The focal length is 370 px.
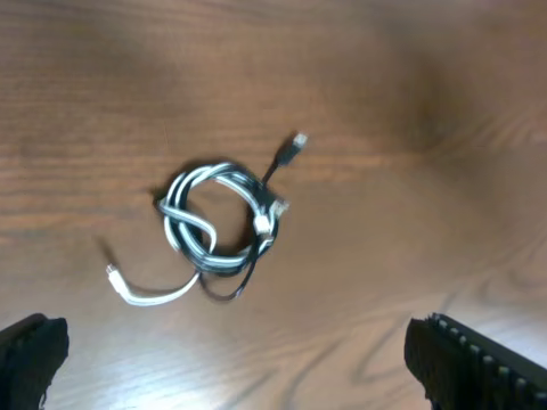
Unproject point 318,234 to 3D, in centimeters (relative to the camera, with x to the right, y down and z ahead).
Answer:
(5.0, 3.3, 42.6)

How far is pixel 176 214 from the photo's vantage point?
1.078ft

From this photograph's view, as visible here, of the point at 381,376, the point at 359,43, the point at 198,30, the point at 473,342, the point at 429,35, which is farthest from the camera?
the point at 429,35

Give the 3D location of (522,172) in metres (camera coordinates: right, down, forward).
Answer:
(0.397, -0.052, 0.627)

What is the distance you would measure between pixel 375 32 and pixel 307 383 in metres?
0.447

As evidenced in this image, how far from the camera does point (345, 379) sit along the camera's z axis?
0.421 meters

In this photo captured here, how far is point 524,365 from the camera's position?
0.237ft

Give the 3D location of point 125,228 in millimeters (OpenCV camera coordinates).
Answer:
(-135, 21, 326)

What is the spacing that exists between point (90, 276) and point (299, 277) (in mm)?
211

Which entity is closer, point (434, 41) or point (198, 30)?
point (198, 30)

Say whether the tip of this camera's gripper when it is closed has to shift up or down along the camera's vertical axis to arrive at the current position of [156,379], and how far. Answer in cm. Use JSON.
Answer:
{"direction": "down", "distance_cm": 12.4}

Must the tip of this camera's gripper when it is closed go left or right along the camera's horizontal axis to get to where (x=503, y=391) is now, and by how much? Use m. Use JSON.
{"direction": "right", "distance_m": 0.052}

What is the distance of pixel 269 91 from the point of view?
0.418 meters

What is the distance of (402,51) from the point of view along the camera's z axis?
0.529 metres

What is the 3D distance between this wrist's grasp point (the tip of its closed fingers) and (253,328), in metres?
0.295

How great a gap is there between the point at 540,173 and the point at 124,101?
0.661 meters

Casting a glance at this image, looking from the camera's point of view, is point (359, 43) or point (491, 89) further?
point (491, 89)

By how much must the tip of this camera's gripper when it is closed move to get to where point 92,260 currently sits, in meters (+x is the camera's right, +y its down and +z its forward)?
(-0.148, 0.015, 0.215)

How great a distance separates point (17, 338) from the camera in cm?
7.5

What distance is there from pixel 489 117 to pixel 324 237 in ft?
1.211

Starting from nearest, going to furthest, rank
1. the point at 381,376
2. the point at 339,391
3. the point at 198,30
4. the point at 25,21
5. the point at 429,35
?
the point at 25,21 → the point at 198,30 → the point at 339,391 → the point at 381,376 → the point at 429,35

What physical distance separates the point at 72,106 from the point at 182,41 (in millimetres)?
132

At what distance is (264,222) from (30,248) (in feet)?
0.680

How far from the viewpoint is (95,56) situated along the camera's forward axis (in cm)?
33.0

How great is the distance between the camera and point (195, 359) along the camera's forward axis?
34.3 cm

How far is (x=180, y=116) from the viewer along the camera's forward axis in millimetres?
364

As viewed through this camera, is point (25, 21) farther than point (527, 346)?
No
